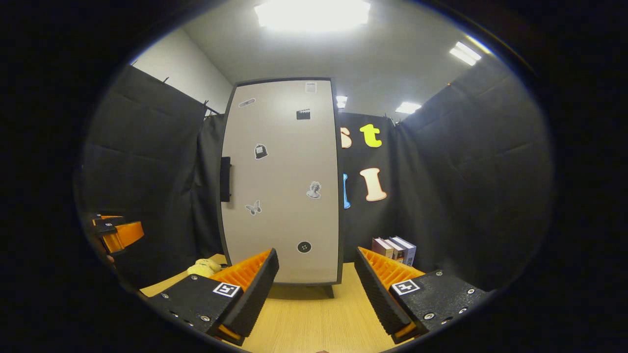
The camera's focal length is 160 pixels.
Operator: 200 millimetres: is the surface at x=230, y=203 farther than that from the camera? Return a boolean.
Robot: True
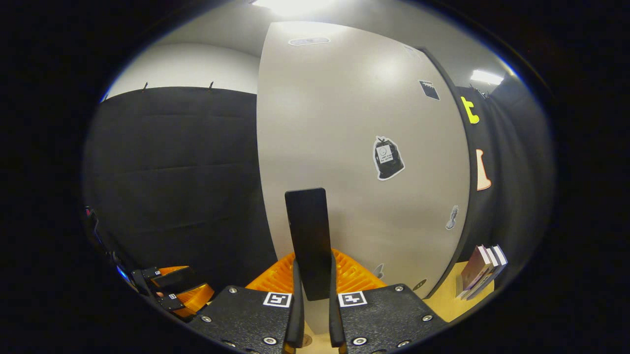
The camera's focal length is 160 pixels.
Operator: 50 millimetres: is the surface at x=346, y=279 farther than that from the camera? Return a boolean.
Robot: True
